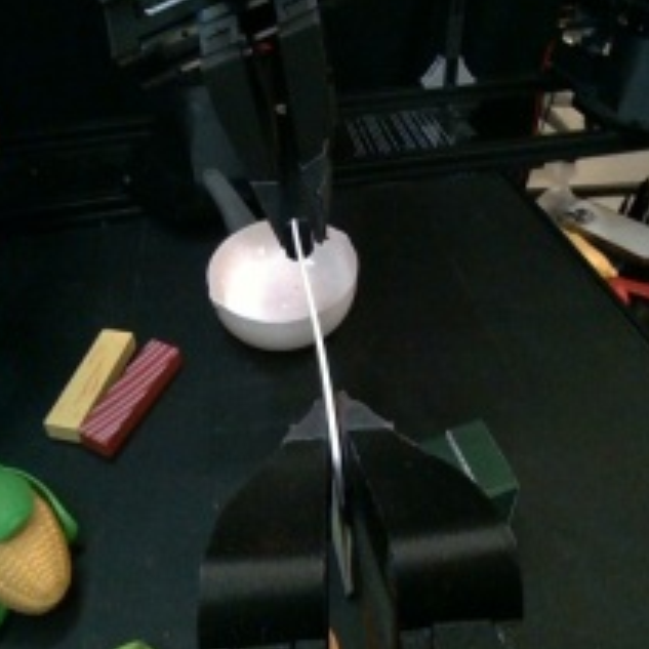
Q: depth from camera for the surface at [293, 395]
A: 34.1 centimeters
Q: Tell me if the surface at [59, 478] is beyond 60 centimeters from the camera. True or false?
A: False
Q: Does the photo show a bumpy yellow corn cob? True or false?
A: True
